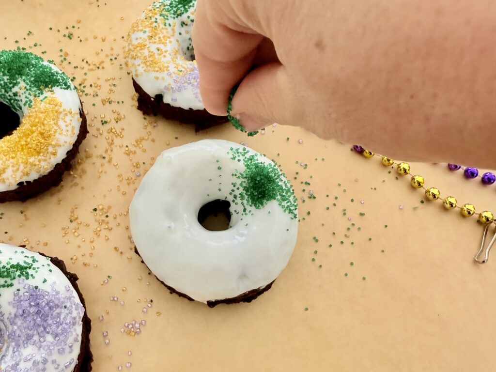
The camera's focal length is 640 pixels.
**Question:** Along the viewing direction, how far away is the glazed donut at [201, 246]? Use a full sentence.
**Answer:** The glazed donut at [201, 246] lies at roughly 27.6 cm from the camera.

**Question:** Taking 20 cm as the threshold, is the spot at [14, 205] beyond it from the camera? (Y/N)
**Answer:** Y

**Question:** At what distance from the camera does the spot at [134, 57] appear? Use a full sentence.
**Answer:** The range from the camera to the spot at [134, 57] is 31.1 cm.

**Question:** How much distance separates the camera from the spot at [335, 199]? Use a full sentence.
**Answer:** Seen from the camera, the spot at [335, 199] lies at a depth of 31.3 cm.

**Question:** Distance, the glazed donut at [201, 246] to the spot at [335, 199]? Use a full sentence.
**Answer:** From the glazed donut at [201, 246] to the spot at [335, 199] it is 7.6 cm.

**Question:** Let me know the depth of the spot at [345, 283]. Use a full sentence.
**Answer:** The spot at [345, 283] is at a depth of 29.8 cm.

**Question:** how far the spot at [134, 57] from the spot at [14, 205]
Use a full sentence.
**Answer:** The vector from the spot at [134, 57] to the spot at [14, 205] has a length of 9.0 cm.

